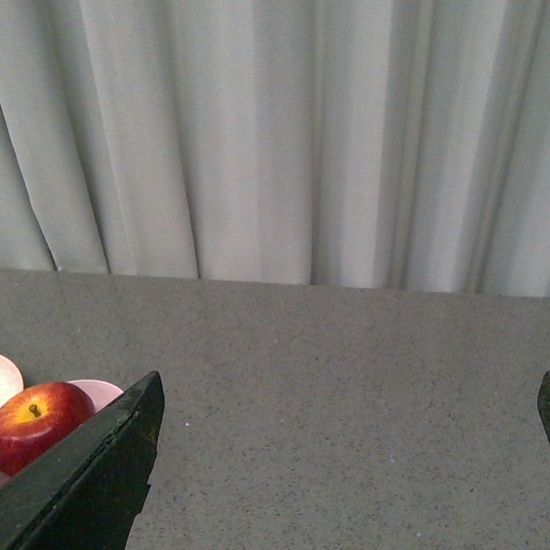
Distance from the jaw tips to the apple at (36, 422) along the approach axis? Write numbers in words. Answer: Seventeen centimetres.
Please give the horizontal and the vertical move that line up the jaws with the apple at (36, 422). Write numbers in words. Answer: Left twenty-two centimetres, down twenty centimetres.
